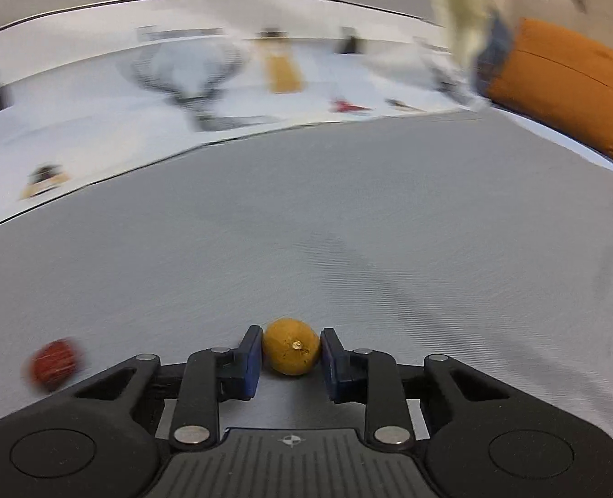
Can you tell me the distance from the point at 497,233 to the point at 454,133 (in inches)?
12.16

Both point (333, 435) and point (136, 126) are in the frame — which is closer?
point (333, 435)

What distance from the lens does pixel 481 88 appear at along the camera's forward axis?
878mm

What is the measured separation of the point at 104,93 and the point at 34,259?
273 millimetres

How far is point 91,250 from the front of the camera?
0.688 feet

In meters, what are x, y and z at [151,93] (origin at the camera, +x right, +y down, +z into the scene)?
(-0.208, -0.214, 0.395)

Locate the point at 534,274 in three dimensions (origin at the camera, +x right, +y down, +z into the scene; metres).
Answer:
(0.167, 0.018, 0.209)

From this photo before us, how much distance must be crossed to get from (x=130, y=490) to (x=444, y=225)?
262 mm

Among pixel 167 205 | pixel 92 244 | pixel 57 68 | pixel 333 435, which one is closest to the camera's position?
pixel 333 435

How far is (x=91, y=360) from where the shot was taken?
138mm

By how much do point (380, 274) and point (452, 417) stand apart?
0.471 feet

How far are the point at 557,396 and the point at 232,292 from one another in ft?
0.61

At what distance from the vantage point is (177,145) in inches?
14.53

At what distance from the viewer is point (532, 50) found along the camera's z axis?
772 mm

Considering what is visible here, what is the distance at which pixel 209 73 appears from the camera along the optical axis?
43.4 cm

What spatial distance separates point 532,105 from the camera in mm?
778

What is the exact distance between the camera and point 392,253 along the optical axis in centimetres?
22.1

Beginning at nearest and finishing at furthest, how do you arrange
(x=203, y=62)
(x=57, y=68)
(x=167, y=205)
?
(x=167, y=205) → (x=57, y=68) → (x=203, y=62)

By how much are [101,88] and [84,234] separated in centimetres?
25.6

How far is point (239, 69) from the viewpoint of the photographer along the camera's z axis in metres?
0.46

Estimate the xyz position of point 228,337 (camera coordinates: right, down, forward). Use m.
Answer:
(-0.038, 0.043, 0.158)

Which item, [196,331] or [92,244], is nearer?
[196,331]
